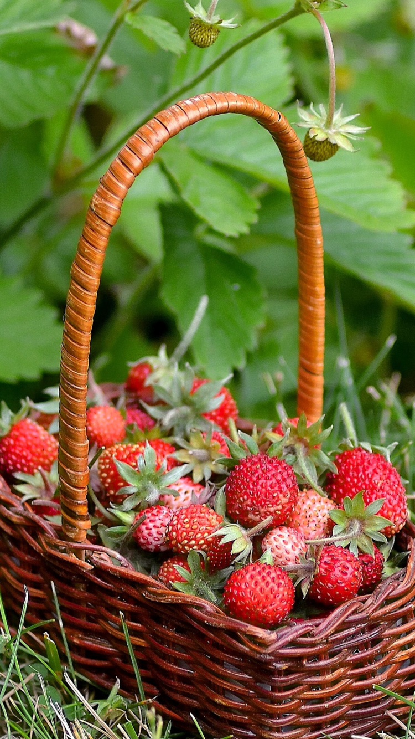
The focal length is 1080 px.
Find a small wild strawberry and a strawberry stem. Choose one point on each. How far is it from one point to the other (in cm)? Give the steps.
Small wild strawberry: at (370, 484), depth ≈ 25.4 cm
Strawberry stem: at (331, 67), depth ≈ 24.1 cm
Gap in the image plane ≈ 9.5 cm
Depth gap = 25.4 - 24.1 = 1.3 cm
Distance = √(gap in the image plane² + depth gap²) = √(9.5² + 1.3²) = 9.6 cm
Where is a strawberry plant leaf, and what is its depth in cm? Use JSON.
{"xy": [221, 291], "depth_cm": 35.6}
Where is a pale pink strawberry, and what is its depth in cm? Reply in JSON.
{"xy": [311, 515], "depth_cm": 25.3}
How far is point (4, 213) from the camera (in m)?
0.453
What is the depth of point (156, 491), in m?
0.251
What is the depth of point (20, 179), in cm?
46.0
